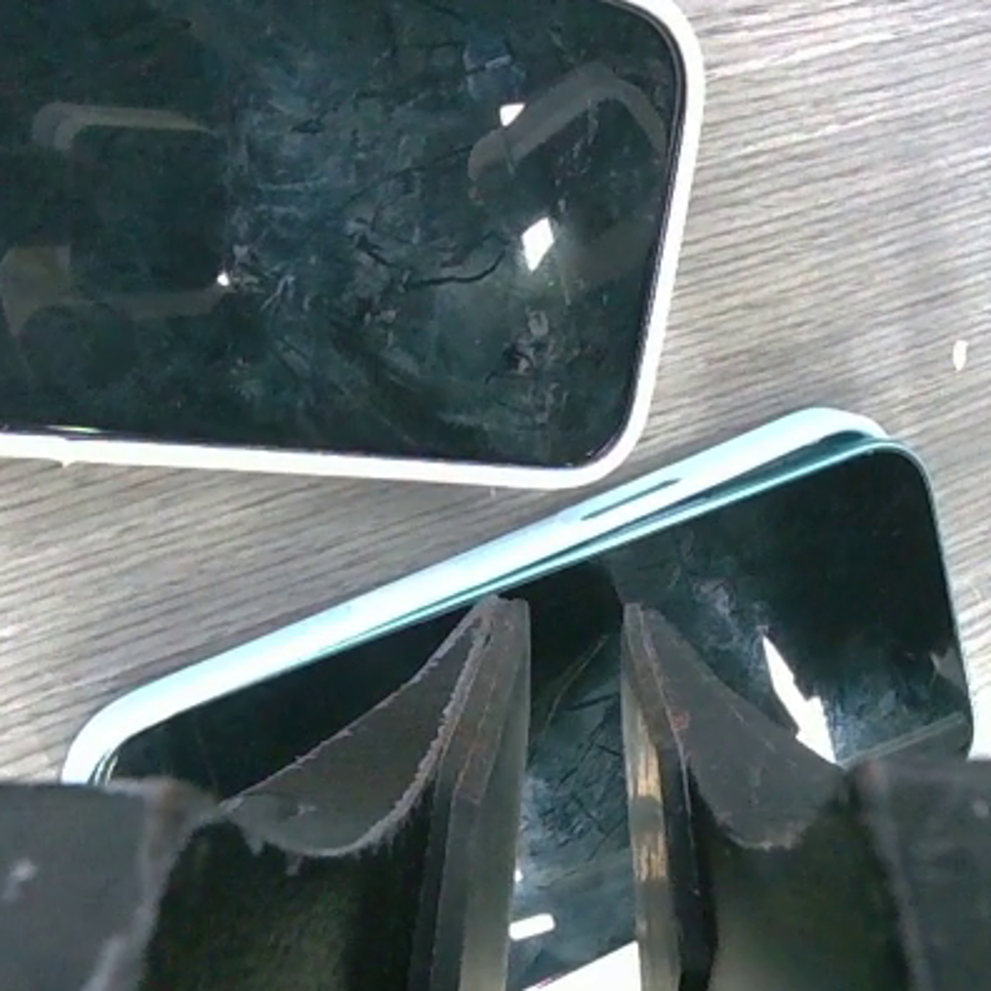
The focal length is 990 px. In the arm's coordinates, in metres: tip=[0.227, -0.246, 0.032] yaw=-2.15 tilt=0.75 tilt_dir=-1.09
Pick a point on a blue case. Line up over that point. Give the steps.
Blue case: at (614, 501)
Spot straight below the gripper: (542, 610)
Gap right in the image: about 0.017 m
Gap up in the image: about 0.015 m
Image right, in the arm's axes = (cos(yaw), sin(yaw)) = (cos(-2.15), sin(-2.15)) = (-0.547, -0.837)
Image up, in the arm's axes = (-sin(yaw), cos(yaw)) = (0.837, -0.547)
Move = gap right * image right + gap up * image up = 0.017 * (-0.547, -0.837) + 0.015 * (0.837, -0.547) = (0.003, -0.022) m
Goal = tip + move = (0.227, -0.246) + (0.003, -0.022) = (0.230, -0.268) m
Distance to move = sqrt(0.003^2 + (-0.022)^2) = 0.022 m
Lined up before moving (within 0.02 m)? 0.022 >= 0.02, so no
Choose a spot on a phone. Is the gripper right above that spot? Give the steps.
Phone: at (839, 594)
Spot straight below the gripper: (542, 610)
Gap right in the image: about 0.055 m
Gap up in the image: about -0.004 m
Image right, in the arm's axes = (cos(yaw), sin(yaw)) = (cos(-2.15), sin(-2.15)) = (-0.547, -0.837)
Image up, in the arm's axes = (-sin(yaw), cos(yaw)) = (0.837, -0.547)
Move = gap right * image right + gap up * image up = 0.055 * (-0.547, -0.837) + (-0.004) * (0.837, -0.547) = (-0.033, -0.044) m
Goal = tip + move = (0.227, -0.246) + (-0.033, -0.044) = (0.194, -0.290) m
Distance to move = sqrt((-0.033)^2 + (-0.044)^2) = 0.055 m
Lined up (within 0.02 m)? 0.055 >= 0.02, so no
